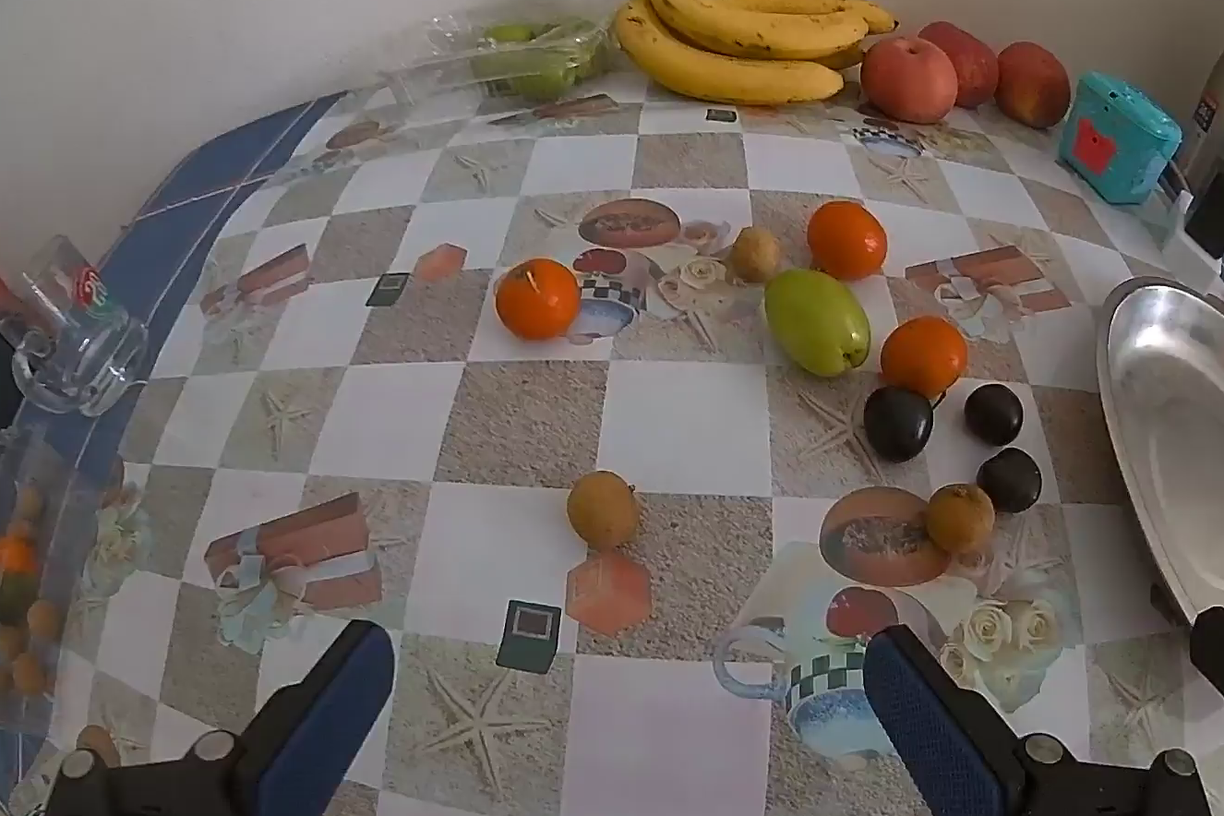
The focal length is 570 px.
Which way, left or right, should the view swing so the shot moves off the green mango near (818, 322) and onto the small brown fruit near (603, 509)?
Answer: Left
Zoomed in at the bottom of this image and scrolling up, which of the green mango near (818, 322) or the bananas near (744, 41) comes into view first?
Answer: The green mango
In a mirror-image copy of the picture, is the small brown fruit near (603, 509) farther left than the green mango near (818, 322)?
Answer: No
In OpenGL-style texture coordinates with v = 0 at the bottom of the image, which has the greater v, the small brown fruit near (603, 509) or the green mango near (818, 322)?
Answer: The green mango
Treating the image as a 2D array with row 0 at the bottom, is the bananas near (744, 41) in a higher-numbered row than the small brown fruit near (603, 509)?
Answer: Yes
